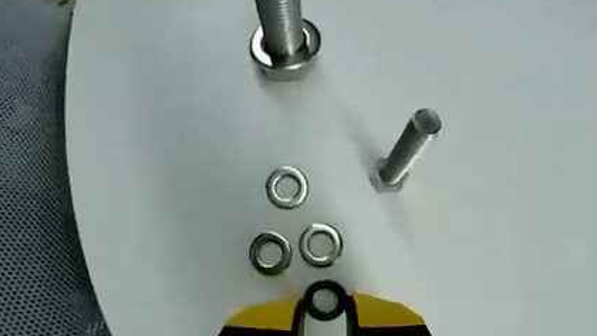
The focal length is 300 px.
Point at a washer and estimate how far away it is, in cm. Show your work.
Location: (284, 172)
Endpoints: (287, 165), (287, 208)
Apparent span = 208 - 165 = 43 px
Real span: about 2.1 cm
Distance = focal length * real span / apparent span = 300 * 2.1 / 43 = 14.7 cm
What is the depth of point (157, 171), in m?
0.148
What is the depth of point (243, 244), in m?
0.136
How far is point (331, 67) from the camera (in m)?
0.163
